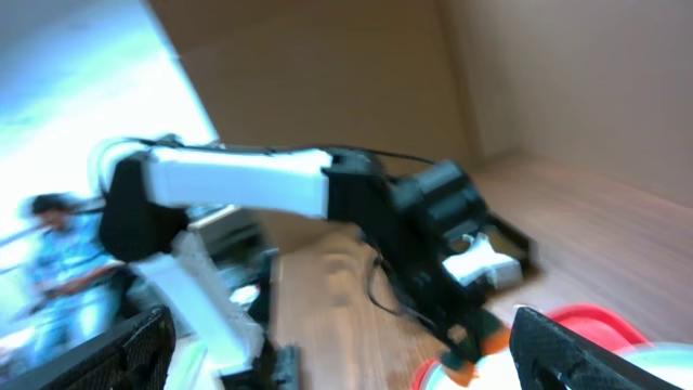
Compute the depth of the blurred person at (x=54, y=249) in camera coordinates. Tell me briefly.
I'd estimate 197.2 centimetres.

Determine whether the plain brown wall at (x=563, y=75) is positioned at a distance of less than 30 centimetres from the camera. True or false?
False

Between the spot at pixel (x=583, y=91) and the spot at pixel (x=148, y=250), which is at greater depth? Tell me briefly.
The spot at pixel (x=583, y=91), I'd say.

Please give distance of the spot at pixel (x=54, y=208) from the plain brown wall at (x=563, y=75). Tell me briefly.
That's roughly 244.2 centimetres.

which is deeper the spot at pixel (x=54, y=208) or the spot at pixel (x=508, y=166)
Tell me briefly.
The spot at pixel (x=54, y=208) is further.

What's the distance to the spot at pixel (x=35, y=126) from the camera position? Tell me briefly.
It's roughly 188.3 centimetres from the lens.

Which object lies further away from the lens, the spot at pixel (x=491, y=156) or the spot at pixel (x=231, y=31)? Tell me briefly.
The spot at pixel (x=491, y=156) is more distant.

